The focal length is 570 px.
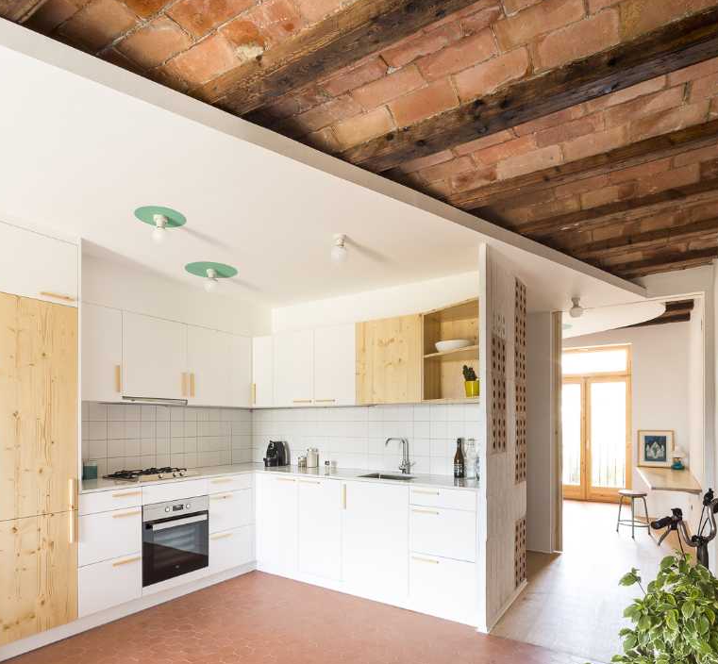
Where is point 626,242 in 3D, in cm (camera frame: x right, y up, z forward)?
(191, 64, 413)

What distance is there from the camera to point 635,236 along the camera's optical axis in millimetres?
4029

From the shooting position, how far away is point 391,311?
495 cm

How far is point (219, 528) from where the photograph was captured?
179 inches

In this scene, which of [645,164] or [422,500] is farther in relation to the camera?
[422,500]

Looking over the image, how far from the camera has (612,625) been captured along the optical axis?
3.82 m

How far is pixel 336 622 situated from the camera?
3775mm

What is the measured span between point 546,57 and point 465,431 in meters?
3.08

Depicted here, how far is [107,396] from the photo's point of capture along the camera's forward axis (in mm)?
4032

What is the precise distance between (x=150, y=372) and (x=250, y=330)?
126 centimetres

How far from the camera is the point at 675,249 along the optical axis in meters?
4.43

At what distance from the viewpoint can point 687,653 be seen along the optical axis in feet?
4.55

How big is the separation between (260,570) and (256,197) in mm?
3384

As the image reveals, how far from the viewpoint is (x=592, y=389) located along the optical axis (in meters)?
9.20

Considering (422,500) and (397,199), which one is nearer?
(397,199)

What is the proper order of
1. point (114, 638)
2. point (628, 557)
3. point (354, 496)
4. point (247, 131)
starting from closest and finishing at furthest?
point (247, 131) → point (114, 638) → point (354, 496) → point (628, 557)

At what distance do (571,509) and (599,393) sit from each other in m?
1.95

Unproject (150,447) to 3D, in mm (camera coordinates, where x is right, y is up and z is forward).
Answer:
(-1722, -952, 4665)

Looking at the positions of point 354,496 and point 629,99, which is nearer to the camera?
point 629,99

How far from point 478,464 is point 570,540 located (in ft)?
9.50

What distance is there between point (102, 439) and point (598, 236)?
394 cm

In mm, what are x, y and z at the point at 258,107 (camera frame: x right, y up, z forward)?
(-397, 883, 2207)

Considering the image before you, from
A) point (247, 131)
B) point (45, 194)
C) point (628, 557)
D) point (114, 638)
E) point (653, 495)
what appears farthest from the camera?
point (653, 495)
